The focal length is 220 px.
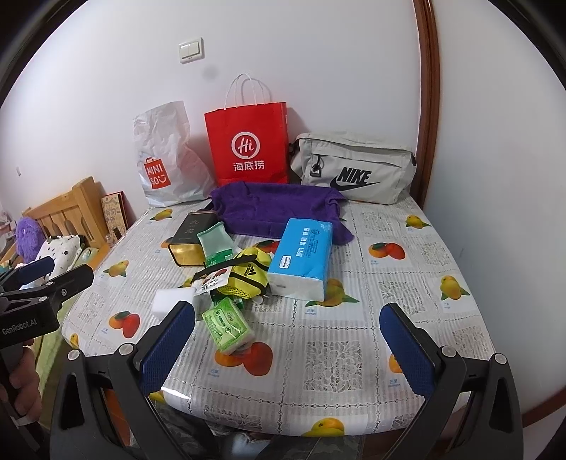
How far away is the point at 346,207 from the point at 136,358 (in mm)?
577

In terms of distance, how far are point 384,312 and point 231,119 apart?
61.7 centimetres

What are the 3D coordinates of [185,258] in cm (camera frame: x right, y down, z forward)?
(-20.8, 3.6, 41.0)

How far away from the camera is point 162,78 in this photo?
52.4 centimetres

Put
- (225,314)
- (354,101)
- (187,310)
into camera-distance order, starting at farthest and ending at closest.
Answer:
(354,101) > (225,314) > (187,310)

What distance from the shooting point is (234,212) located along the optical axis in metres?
0.574

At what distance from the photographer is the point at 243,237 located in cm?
49.3

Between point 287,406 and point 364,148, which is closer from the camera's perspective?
point 287,406

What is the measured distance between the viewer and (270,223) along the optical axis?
1.537ft

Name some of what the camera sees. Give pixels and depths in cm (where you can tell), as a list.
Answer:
- dark tin box (193, 237): 39.8 cm
- blue tissue pack (304, 257): 34.5 cm
- purple cloth (276, 209): 57.7 cm
- green tissue packet (228, 326): 27.8 cm
- white sponge (170, 301)

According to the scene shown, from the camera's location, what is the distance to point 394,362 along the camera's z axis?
243 mm

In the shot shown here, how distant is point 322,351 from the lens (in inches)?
10.78

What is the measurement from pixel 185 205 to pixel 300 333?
0.550 m

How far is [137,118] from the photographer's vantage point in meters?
0.437

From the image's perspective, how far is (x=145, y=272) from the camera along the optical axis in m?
0.411

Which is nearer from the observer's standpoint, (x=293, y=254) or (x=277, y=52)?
(x=293, y=254)

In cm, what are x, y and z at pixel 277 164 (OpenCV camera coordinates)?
(-3.1, -22.8, 62.0)

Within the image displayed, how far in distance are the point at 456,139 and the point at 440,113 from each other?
0.130m
